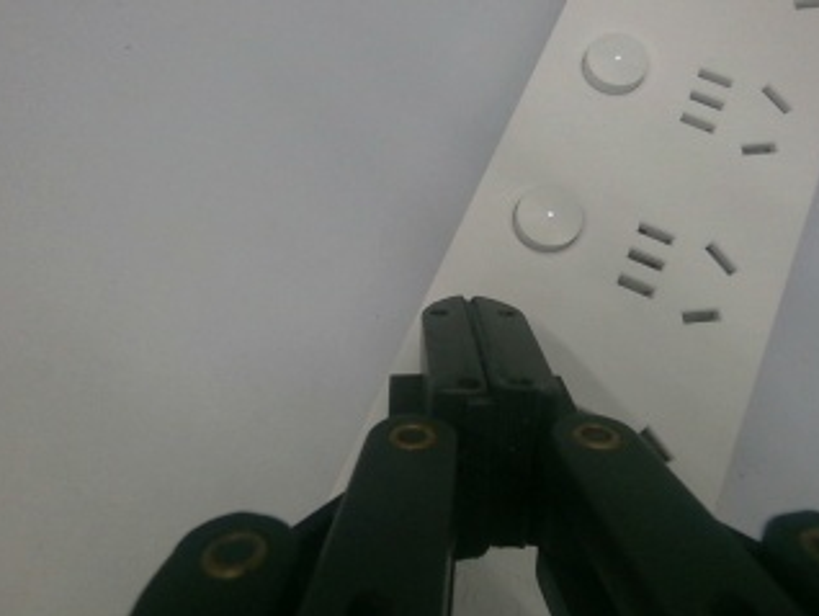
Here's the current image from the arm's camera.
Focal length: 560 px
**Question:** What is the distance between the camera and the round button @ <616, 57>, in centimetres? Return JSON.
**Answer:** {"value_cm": 13}

